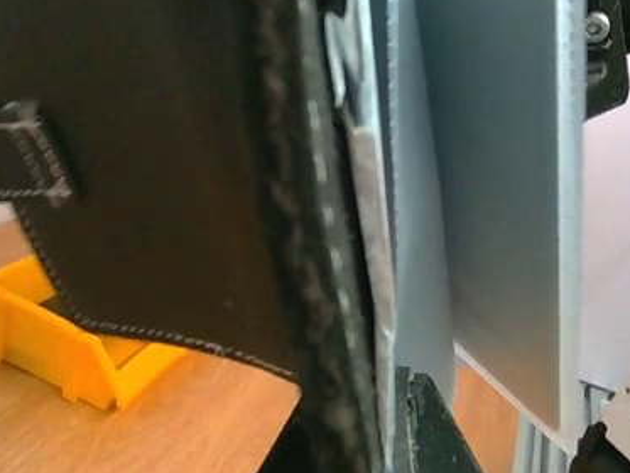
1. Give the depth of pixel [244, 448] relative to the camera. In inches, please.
That's 24.8in.
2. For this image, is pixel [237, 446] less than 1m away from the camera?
yes
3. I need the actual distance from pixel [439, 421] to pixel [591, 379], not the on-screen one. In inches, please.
About 33.4in.
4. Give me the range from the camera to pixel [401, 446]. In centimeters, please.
Estimated at 7.3cm.
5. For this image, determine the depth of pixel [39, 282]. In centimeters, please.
Estimated at 71.2cm.
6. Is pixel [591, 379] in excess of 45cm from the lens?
yes
